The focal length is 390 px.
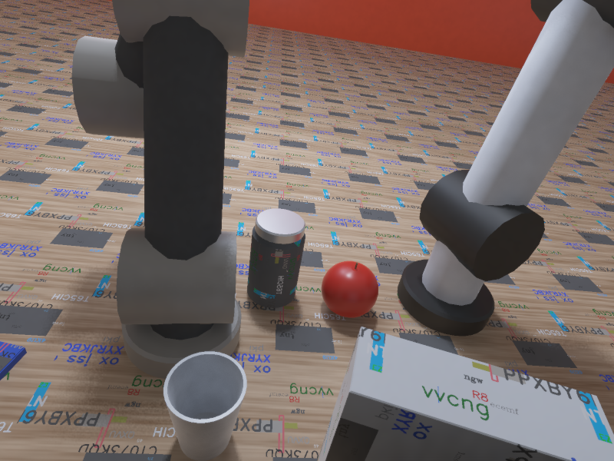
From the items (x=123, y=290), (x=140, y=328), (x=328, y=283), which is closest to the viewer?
(x=123, y=290)

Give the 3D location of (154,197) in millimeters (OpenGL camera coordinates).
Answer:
(-148, 32, -377)

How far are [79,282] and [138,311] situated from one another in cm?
20.3

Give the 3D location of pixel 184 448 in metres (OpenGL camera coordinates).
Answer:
(-0.112, -0.199, -0.355)

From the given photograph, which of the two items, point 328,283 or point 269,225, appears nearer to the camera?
point 269,225

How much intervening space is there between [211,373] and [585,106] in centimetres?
47.5

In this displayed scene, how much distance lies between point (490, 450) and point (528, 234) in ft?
1.068

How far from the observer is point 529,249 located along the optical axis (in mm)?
502

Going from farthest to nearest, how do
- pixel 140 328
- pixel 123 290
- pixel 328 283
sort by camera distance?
pixel 328 283
pixel 140 328
pixel 123 290

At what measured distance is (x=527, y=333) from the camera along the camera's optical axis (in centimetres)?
58.0

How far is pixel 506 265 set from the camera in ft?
1.652

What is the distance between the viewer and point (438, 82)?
7.282 ft

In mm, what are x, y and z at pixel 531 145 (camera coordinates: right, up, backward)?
(250, 94, -433)

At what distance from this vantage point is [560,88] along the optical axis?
1.323 ft

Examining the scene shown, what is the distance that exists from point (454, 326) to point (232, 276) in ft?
1.071

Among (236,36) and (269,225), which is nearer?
(236,36)

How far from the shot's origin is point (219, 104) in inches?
14.88

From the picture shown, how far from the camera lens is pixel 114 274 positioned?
0.550 metres

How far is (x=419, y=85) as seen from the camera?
205.6 centimetres

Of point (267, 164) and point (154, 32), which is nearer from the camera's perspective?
point (154, 32)

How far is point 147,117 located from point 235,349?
0.921 ft

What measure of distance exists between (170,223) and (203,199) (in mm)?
40

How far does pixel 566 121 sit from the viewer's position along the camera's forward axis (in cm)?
41.7
